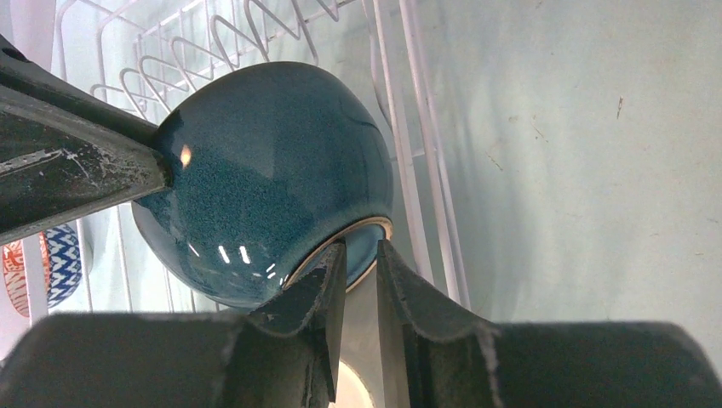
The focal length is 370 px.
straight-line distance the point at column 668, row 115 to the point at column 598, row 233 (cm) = 6.5
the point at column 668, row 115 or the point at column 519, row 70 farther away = point at column 519, row 70
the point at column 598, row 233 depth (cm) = 19.2
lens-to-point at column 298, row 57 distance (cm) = 28.4
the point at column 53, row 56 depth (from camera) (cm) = 47.4
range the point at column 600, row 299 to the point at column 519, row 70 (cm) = 13.3
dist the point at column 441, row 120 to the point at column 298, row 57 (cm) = 12.8
